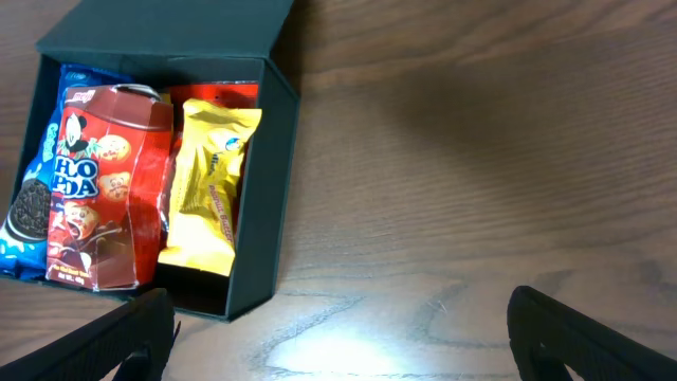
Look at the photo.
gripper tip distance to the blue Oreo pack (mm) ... 268
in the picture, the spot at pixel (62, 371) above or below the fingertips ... below
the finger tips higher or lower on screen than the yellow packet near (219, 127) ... lower
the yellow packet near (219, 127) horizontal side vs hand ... left
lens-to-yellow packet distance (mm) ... 233
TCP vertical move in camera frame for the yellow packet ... up
